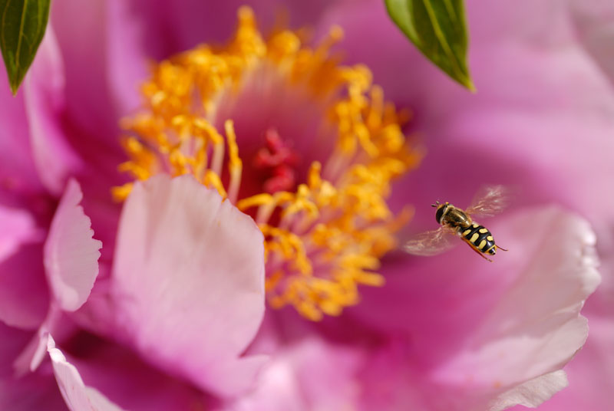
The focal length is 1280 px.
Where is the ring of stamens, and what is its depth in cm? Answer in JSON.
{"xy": [331, 192], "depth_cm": 23.2}
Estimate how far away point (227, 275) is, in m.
0.190
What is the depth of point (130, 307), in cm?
19.5
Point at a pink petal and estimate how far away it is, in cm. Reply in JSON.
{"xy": [189, 281], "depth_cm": 19.1}
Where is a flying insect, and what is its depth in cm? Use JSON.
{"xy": [462, 225], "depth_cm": 20.6}
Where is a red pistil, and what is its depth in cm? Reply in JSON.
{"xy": [277, 163], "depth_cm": 24.7}
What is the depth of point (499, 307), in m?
0.226
